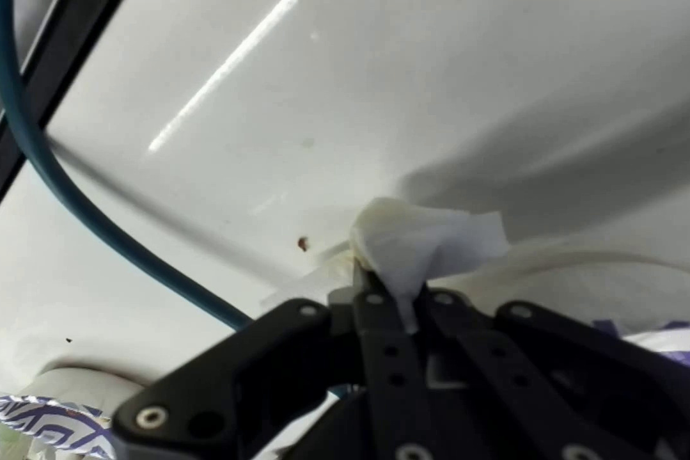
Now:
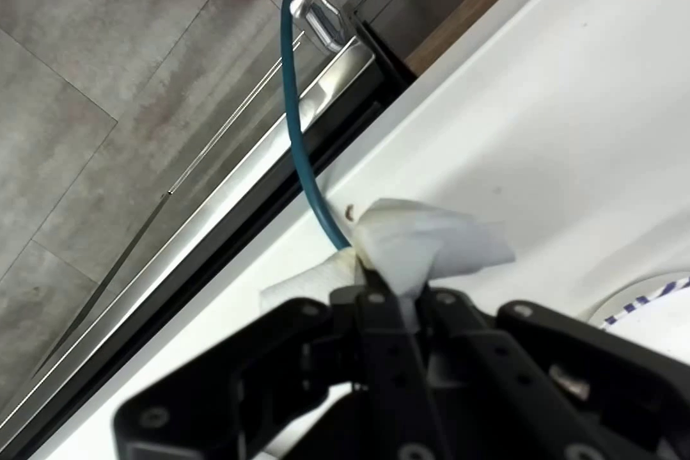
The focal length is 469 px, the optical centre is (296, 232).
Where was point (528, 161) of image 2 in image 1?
[347, 90]
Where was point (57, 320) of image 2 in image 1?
hidden
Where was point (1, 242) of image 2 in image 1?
out of view
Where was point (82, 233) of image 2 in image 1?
hidden
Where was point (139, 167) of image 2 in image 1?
out of view
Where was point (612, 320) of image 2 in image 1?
hidden
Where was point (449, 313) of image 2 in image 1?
on the gripper
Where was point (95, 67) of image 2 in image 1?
out of view
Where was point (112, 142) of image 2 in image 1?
out of view
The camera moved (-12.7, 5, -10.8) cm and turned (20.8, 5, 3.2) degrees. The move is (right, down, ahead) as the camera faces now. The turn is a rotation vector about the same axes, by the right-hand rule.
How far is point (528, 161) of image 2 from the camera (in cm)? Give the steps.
Same point in image 1: (347, 90)
Lens distortion: small
With the camera's turn undone = (347, 90) rotated by (-20.8, -5, -3.2) degrees = (301, 263)
Shift in x = 301 - 528 = -227 px
Pixels from centre = 301 - 296 = 5 px
Depth = (focal length * move right - pixels from centre * move ahead) / shift = (469 * (-12.7) - 5 * (-10.8)) / (-227) = (-5956.3 - (-54)) / (-227) = -5902.3 / (-227) = 26.0 cm
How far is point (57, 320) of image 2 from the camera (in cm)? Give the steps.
Same point in image 1: hidden, so can't triangulate
Estimated depth ~ 154.4 cm
